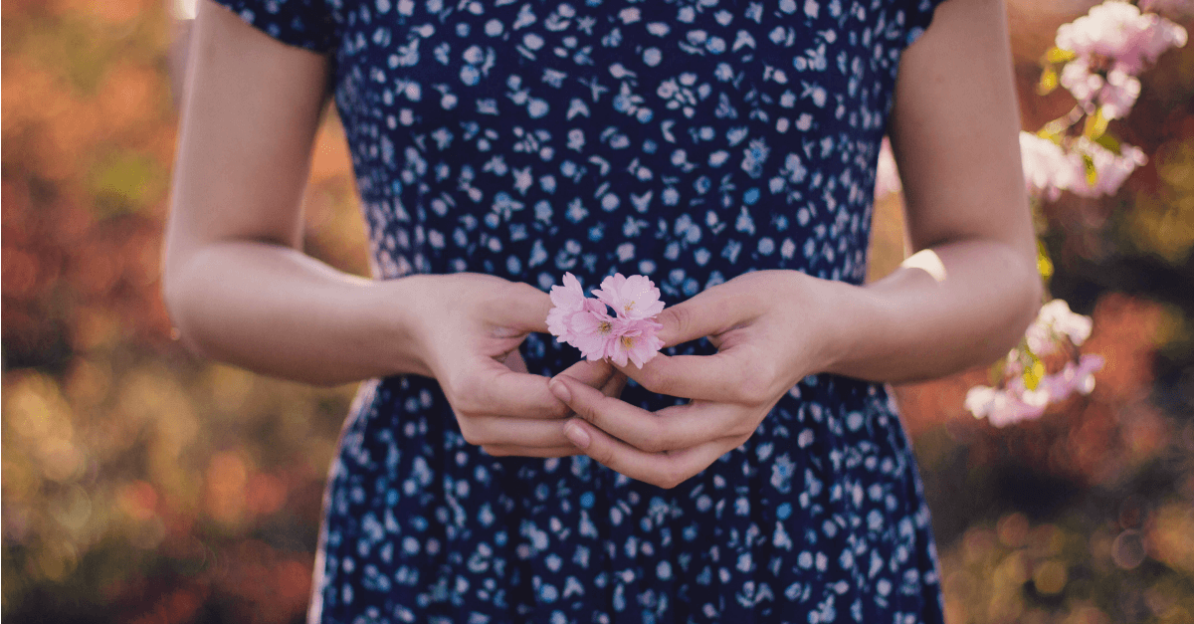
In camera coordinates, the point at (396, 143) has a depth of 452 millimeters.
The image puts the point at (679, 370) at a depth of 378 millimeters.
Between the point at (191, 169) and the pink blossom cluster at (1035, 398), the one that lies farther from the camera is the pink blossom cluster at (1035, 398).
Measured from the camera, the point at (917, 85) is 485 millimeters away.
